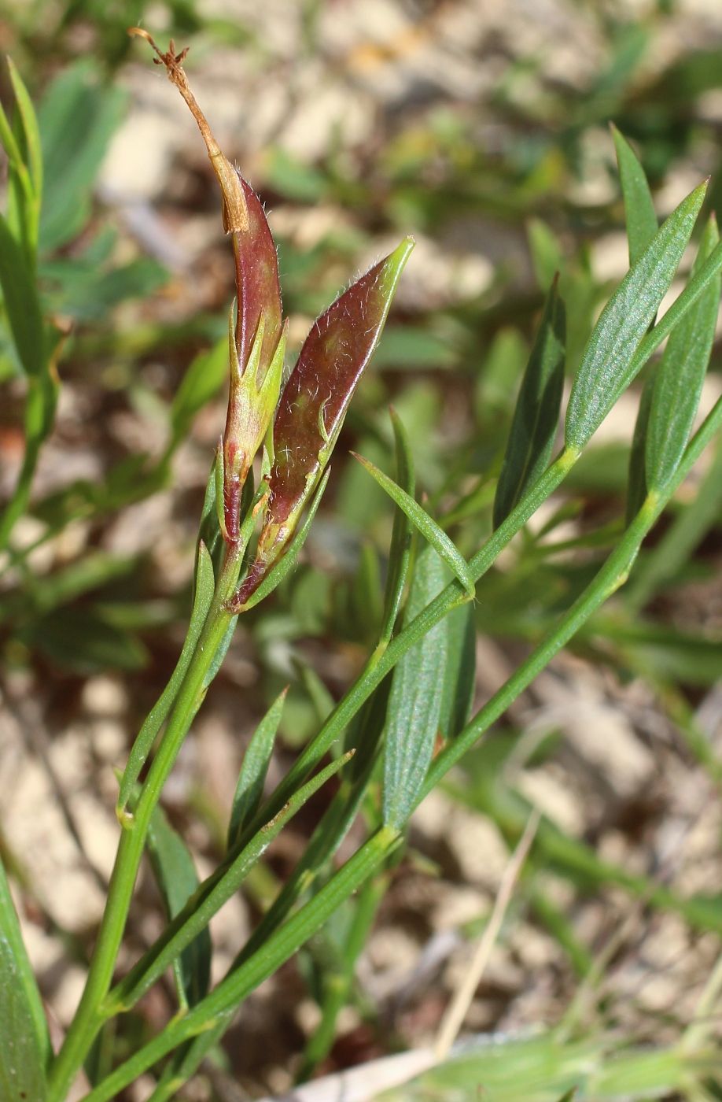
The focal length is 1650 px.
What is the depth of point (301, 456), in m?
0.076
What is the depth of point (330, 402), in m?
0.075
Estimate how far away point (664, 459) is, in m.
0.086
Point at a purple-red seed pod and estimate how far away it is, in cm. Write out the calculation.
Pixel: (319, 402)
Edge pixels: (237, 604), (408, 237)
Size in pixels = sqrt((408 - 237)**2 + (604 - 237)**2) = 405 px
Physical size ~ 1.8 cm
Depth = focal length * physical size / size in pixels = 1650 * 1.8 / 405 = 7.3 cm
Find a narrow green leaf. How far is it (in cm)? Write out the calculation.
Pixel: (414, 697)
Edge pixels: (396, 828), (434, 550)
Size in pixels = sqrt((434 - 396)**2 + (828 - 550)**2) = 281 px
Physical size ~ 1.5 cm
Depth = focal length * physical size / size in pixels = 1650 * 1.5 / 281 = 8.8 cm
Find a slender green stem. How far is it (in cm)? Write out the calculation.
Pixel: (413, 634)
Edge pixels: (251, 826), (575, 452)
Size in pixels = sqrt((575 - 251)**2 + (826 - 452)**2) = 495 px
Physical size ~ 2.4 cm
Depth = focal length * physical size / size in pixels = 1650 * 2.4 / 495 = 8.0 cm
